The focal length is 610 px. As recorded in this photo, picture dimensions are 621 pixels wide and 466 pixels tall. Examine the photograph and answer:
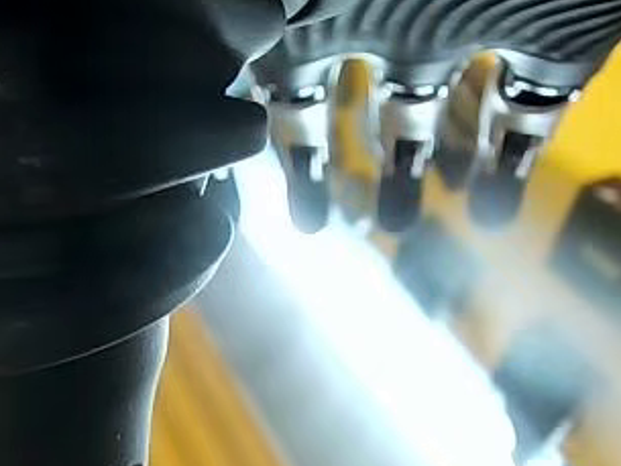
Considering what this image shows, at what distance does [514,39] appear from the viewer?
0.111 meters

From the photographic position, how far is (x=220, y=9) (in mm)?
58

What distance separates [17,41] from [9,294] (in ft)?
0.068

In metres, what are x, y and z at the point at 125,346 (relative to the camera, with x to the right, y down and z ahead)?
(-0.019, 0.012, 0.064)

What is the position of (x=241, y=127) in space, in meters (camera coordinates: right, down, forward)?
(-0.007, -0.011, 0.067)

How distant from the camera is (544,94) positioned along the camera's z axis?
142 mm

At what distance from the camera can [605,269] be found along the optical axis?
22.57 inches

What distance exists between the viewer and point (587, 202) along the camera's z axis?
0.573 metres

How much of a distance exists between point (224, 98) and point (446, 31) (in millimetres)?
54

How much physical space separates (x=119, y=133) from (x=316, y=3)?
3.3 centimetres

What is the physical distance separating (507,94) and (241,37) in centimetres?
9.7

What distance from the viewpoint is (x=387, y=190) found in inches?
7.43

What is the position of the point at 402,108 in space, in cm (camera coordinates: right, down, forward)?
(2.3, -3.1, 15.9)

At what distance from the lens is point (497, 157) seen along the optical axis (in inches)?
6.52

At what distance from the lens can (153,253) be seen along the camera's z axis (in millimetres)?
61

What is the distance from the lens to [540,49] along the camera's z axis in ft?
0.379
